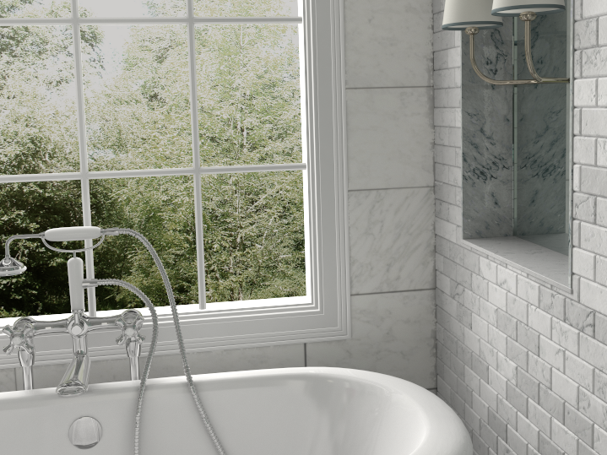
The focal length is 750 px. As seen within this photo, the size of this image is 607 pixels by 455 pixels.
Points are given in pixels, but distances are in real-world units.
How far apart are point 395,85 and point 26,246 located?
5.76 metres

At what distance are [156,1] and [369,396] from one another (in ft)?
19.4

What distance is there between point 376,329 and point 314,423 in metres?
0.49

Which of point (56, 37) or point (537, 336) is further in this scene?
point (56, 37)

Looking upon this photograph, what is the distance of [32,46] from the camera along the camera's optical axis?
719 cm

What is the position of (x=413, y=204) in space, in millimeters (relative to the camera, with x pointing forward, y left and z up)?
(2748, -404, 84)

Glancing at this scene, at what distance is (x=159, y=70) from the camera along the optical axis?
743 centimetres

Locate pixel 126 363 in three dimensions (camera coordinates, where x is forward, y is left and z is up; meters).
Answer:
(2.66, 0.62, -0.47)

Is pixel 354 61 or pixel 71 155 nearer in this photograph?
pixel 354 61

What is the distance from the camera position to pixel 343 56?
8.57 feet

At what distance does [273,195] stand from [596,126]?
6237mm

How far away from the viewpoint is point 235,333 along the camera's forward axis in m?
2.71

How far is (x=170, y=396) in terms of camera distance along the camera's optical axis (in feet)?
7.91

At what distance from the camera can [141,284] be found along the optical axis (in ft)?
25.4

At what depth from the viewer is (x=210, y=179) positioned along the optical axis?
7.69 m

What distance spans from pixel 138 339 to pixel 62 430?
355 millimetres

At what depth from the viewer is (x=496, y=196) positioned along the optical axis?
2499mm

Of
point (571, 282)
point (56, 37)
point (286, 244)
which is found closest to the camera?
point (571, 282)

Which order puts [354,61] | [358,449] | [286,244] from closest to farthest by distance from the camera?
[358,449] → [354,61] → [286,244]

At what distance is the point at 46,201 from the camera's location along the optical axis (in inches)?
293

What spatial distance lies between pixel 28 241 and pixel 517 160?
6088 mm

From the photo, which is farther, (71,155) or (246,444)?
(71,155)

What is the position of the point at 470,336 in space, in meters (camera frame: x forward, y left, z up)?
(2.50, -0.55, -0.36)
